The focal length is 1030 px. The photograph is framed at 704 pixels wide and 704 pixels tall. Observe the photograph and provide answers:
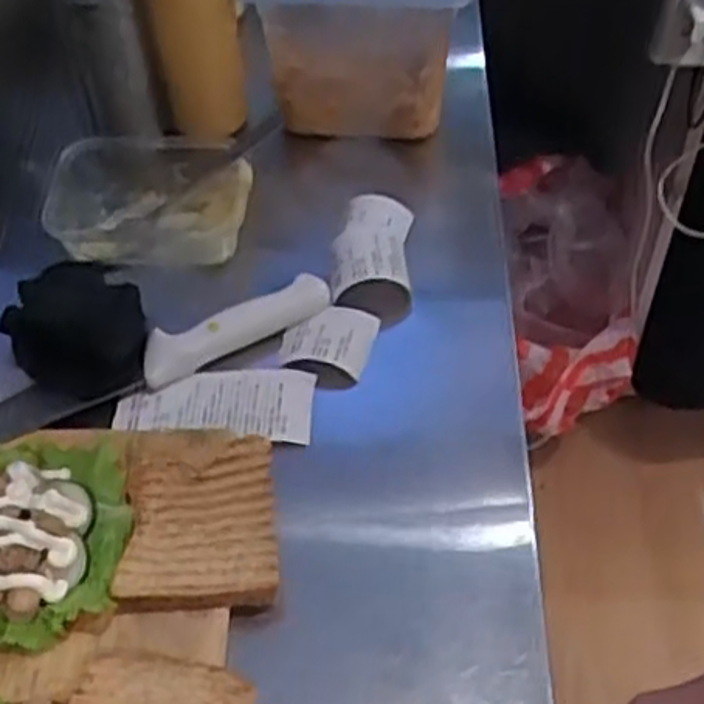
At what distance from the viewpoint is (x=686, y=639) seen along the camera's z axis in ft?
5.111

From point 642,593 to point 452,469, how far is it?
37.1 cm

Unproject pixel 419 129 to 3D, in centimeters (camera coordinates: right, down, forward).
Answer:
(5.2, -17.2, 80.0)

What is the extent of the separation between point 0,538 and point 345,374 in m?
0.239

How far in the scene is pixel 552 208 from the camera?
140.9 cm

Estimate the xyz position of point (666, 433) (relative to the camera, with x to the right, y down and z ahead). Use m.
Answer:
(0.488, 0.127, 1.610)

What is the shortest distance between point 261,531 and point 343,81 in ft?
1.171

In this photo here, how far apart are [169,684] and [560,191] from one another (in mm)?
1017

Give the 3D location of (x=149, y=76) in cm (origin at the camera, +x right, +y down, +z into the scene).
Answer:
(-15.5, -21.1, 78.5)

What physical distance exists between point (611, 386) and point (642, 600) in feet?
1.217

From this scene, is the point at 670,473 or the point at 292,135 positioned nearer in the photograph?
the point at 292,135

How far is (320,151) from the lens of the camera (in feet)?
2.758

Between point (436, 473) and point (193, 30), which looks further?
point (436, 473)

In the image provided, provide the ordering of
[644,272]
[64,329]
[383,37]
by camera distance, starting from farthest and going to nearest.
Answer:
[644,272] → [383,37] → [64,329]

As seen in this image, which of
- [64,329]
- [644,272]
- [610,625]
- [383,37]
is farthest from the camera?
[610,625]

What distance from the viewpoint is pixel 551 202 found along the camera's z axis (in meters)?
1.400

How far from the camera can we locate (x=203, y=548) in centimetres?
57.6

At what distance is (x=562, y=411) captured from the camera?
141.3 centimetres

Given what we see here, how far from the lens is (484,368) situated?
161.4cm

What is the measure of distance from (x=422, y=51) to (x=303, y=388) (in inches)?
11.88

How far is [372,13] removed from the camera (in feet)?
2.357

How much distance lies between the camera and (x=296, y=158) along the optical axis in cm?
84.9

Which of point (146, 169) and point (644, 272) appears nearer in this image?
point (146, 169)
